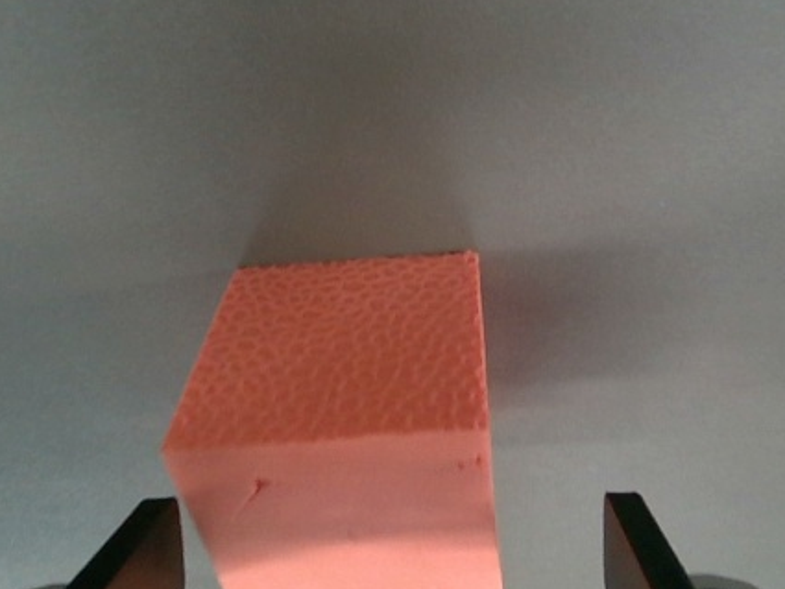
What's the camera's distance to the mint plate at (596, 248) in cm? Not in this picture.
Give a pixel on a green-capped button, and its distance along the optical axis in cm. No green-capped button visible.
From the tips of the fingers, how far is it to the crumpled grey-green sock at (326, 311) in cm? No crumpled grey-green sock visible.
